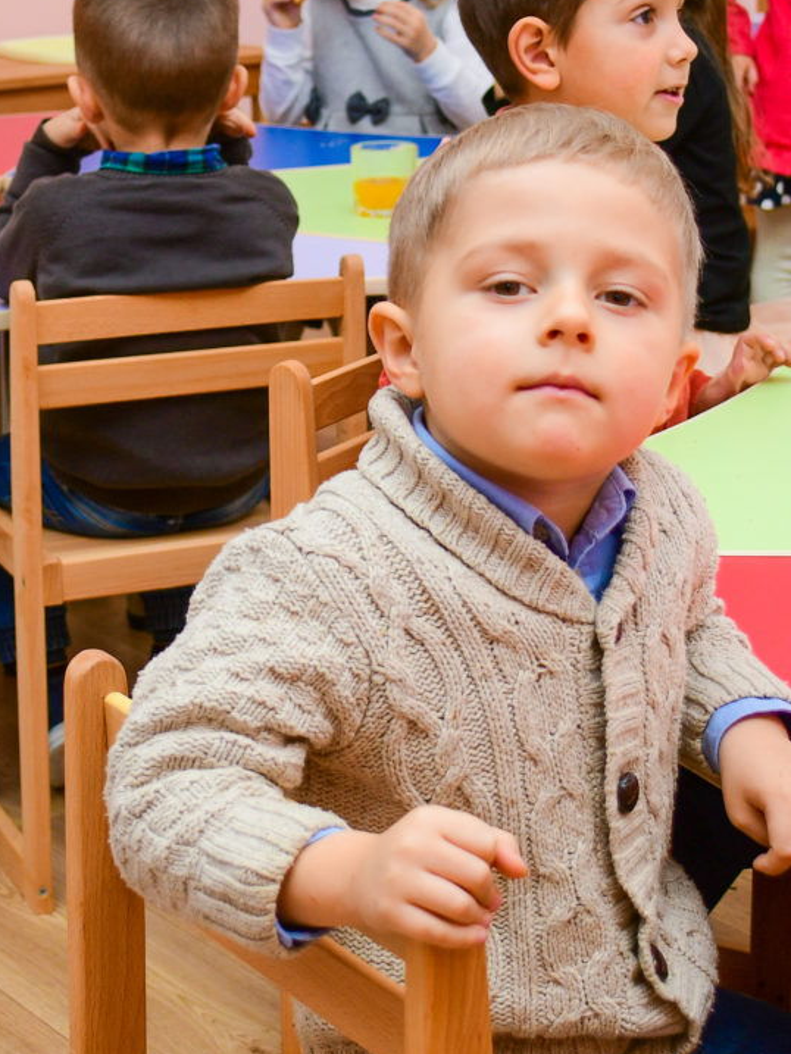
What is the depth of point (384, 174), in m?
2.910
